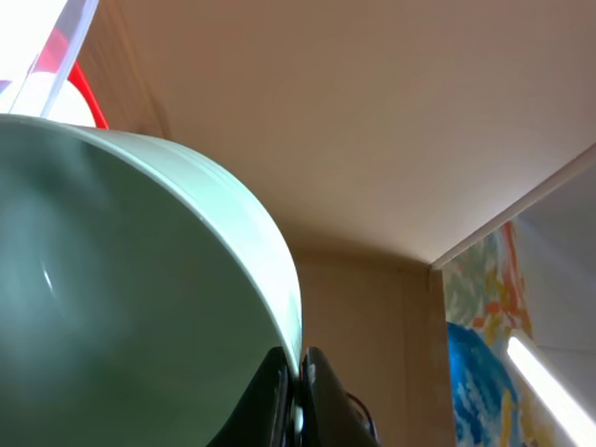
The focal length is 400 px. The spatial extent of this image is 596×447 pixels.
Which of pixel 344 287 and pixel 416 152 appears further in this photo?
pixel 344 287

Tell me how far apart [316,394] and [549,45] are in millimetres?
589

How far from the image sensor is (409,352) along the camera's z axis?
1.074m

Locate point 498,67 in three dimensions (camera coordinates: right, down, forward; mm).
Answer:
(270, -209, 537)

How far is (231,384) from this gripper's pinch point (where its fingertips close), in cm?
6.3

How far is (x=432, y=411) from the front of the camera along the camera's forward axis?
3.331ft

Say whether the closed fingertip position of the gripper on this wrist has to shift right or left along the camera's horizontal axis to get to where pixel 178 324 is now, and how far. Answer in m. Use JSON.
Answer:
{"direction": "left", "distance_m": 0.044}

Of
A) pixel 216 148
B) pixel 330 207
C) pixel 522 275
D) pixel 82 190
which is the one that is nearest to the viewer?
pixel 82 190

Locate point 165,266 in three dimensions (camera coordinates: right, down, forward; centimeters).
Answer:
(-4.7, 1.5, 14.5)

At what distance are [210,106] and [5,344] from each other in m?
0.585

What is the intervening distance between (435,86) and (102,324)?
0.558 metres

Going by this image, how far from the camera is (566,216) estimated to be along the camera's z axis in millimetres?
2164

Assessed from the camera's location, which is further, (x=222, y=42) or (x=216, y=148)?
(x=216, y=148)

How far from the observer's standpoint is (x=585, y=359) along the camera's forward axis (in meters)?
1.971

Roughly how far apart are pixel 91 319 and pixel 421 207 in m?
0.799

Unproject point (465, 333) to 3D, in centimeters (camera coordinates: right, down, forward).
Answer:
(85.8, 56.5, 205.6)

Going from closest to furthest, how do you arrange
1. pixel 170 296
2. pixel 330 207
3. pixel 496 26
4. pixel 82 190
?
1. pixel 82 190
2. pixel 170 296
3. pixel 496 26
4. pixel 330 207

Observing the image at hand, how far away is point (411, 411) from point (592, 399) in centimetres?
148.2

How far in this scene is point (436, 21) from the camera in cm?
48.7

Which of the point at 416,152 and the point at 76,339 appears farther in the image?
the point at 416,152

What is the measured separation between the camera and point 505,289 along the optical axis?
2120 mm

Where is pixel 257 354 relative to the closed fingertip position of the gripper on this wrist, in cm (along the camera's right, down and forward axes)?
(-1.4, 1.2, 4.6)

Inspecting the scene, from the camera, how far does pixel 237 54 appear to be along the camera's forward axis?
1.852 ft

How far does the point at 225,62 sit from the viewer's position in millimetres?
580

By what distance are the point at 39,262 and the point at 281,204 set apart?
77.6 cm

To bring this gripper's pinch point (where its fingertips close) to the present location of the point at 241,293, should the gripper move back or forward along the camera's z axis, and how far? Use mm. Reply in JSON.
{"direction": "forward", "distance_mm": 43}

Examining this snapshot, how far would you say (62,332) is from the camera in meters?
0.141
